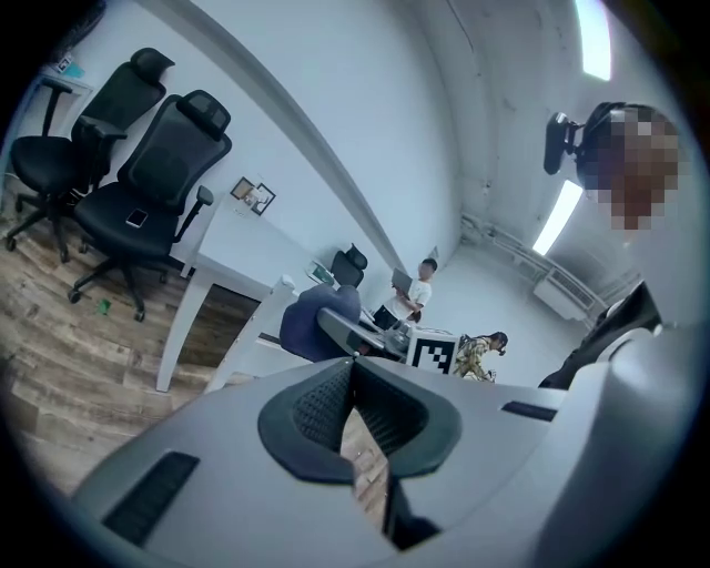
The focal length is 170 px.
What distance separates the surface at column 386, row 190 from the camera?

1.51 meters

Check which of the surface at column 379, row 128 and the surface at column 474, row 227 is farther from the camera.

The surface at column 474, row 227

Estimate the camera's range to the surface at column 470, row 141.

1.45 meters

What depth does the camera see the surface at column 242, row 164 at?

0.88 meters

